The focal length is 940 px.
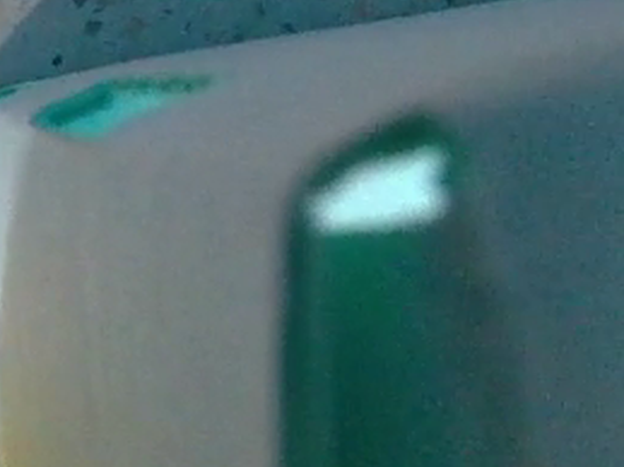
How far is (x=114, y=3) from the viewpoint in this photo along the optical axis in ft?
0.367

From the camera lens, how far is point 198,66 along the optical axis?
0.118 metres

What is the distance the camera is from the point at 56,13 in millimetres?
109

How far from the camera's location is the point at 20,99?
0.107 m
